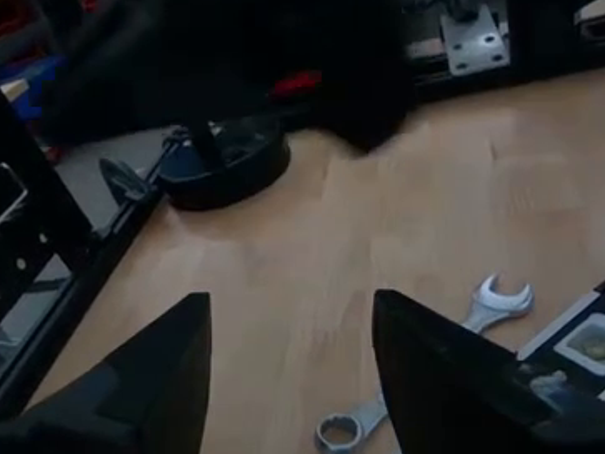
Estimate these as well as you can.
Which has the larger distance to the camera, the spot at (62, 211) or the silver wrench at (370, 416)?
=> The spot at (62, 211).
Is the spot at (17, 0) set back farther from the camera than the spot at (382, 231)?
=> Yes.
How far do you reckon the spot at (549, 2) is from the silver wrench at (370, 416)?
=> Roughly 0.39 meters.
Between the spot at (549, 2) and the spot at (334, 398), which is nearer the lens?
=> The spot at (334, 398).
